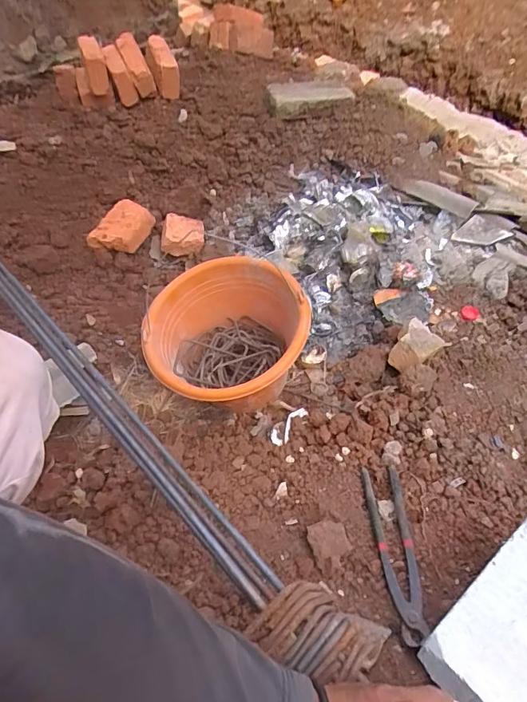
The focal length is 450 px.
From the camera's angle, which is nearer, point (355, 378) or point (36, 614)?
point (36, 614)

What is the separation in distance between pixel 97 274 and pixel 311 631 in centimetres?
75.9

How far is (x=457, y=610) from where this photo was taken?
1.416 feet

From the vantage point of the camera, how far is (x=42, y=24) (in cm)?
146.2

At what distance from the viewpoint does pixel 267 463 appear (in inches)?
27.21

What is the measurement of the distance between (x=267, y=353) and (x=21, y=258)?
0.527 meters

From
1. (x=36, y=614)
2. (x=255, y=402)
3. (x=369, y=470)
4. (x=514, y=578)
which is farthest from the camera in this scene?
(x=255, y=402)

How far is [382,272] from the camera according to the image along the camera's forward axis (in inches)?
35.38

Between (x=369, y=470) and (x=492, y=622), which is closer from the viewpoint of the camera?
(x=492, y=622)

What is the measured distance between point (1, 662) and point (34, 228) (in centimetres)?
85.8

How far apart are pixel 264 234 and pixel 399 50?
1.094m

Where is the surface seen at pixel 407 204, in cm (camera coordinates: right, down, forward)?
(32.5, -33.1, 102.3)

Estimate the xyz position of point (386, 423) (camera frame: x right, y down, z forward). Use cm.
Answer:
(18.8, 11.0, 69.0)

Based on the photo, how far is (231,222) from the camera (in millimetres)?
984

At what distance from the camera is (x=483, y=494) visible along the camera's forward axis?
611mm

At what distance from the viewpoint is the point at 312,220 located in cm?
94.4

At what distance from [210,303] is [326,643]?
54.8 cm

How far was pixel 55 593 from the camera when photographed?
225mm

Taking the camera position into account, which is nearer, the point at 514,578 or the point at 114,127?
the point at 514,578

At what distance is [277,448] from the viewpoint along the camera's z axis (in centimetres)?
70.9

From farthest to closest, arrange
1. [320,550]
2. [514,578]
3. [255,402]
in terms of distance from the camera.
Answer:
1. [255,402]
2. [320,550]
3. [514,578]

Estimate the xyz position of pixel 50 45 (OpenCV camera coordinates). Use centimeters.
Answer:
(-66.8, -96.1, 142.1)

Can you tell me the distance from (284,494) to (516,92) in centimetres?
139.6
